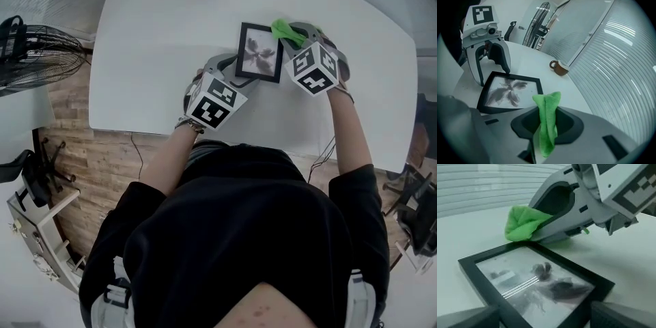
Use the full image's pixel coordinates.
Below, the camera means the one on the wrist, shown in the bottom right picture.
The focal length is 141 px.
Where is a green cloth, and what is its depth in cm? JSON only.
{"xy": [522, 222], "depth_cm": 19.8}
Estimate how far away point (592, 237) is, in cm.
28.8
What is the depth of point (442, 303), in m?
0.12
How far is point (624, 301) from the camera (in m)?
0.14
